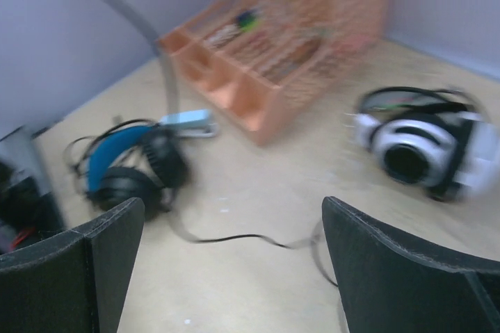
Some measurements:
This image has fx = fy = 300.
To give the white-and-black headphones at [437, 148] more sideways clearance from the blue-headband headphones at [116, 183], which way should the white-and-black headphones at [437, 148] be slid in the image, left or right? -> Right
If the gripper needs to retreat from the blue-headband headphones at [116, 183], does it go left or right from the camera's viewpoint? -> Right
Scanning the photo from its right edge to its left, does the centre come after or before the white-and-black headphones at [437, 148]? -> After
